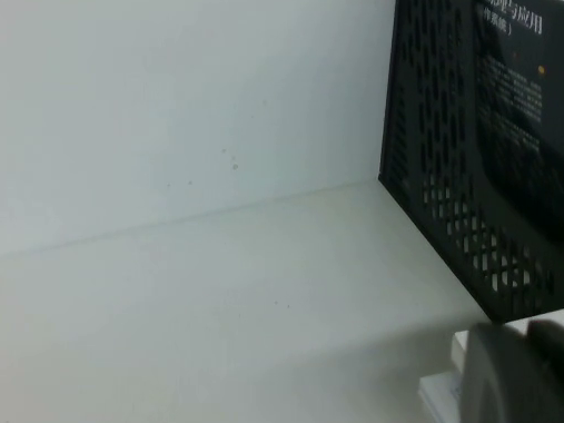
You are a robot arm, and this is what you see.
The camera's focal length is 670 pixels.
> Please report the distance between the lens and pixel (32, 284). (Unit: millimetres) Leave out the unit.
575
> Please report the distance between the lens and the stand at (435, 144). (Unit: millimetres) Leave out the unit.
583
> Please report the distance between the lens and pixel (42, 313). (Unit: millimetres) Leave out the unit.
547
